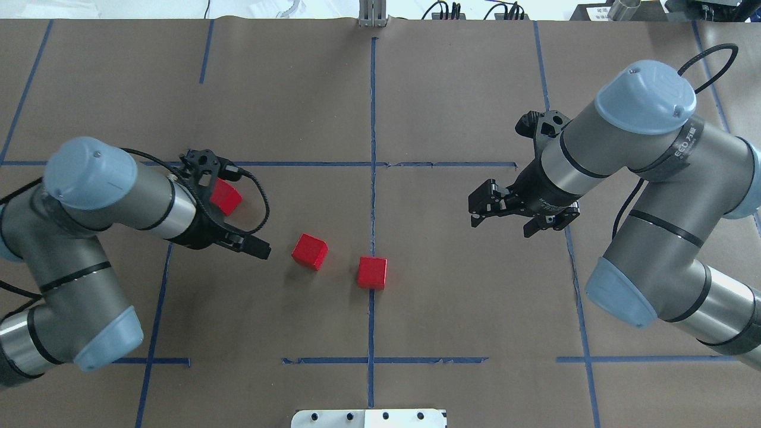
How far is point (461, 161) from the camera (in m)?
0.902
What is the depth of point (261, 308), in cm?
78.9
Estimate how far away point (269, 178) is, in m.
0.883
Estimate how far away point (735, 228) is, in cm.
85.3
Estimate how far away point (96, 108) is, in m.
0.938
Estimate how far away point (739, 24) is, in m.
1.044
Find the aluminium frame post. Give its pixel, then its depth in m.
(371, 13), 0.992 m
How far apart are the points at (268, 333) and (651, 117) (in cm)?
67.6
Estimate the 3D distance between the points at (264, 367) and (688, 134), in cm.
71.1
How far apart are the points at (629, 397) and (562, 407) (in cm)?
12.3
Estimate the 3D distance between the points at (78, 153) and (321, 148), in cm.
51.9
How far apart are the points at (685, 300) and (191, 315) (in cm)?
76.5
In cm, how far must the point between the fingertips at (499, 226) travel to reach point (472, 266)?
17.3
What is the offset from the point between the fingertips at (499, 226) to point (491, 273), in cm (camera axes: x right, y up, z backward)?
2.6, -9.7, -14.9
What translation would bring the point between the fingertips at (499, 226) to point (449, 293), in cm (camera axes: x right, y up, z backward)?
-5.9, -13.3, -13.0
